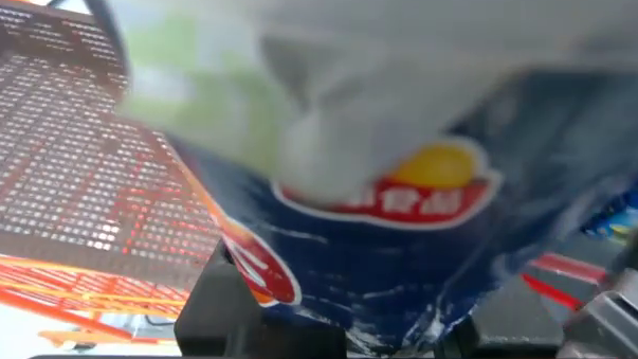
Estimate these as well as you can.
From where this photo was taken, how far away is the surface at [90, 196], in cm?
I'd estimate 44.3 centimetres.

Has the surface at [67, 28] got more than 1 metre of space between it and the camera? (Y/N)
N

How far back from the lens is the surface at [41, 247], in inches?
Roughly 15.9 inches from the viewpoint.

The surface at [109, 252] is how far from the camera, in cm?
The surface at [109, 252] sits about 41.0 centimetres away.

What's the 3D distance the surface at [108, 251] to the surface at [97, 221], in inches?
Straight line: 1.8 inches.

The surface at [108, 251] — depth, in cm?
It's roughly 41.0 centimetres from the lens.

